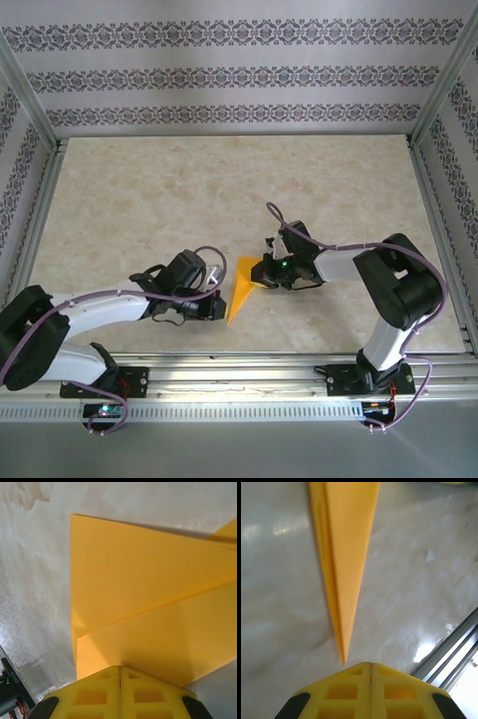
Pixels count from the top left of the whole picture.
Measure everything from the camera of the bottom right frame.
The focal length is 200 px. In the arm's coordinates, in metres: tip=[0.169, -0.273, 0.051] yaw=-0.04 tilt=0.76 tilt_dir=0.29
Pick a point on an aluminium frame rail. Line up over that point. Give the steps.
Aluminium frame rail: pixel (473, 628)
Where the gripper would land: (328, 644)
Gap right in the image ≈ 0.225 m
Gap up in the image ≈ -0.046 m (measured in the arm's xy plane; from this camera angle, the point appears above the landing spot)
Image right, in the arm's axes = (cos(yaw), sin(yaw)) = (cos(-0.04), sin(-0.04)) = (0.999, -0.040)
Image up, in the arm's axes = (-sin(yaw), cos(yaw)) = (0.040, 0.999)
Move = gap right × image right + gap up × image up = 0.225 × (0.999, -0.040) + (-0.046) × (0.040, 0.999) = (0.223, -0.055) m
New position = tip + move = (0.169, -0.273) + (0.223, -0.055) = (0.392, -0.328) m
Distance to move = √(0.223² + (-0.055)²) = 0.230 m
Lined up to begin with (within 0.02 m)? 0.230 ≥ 0.02, so no
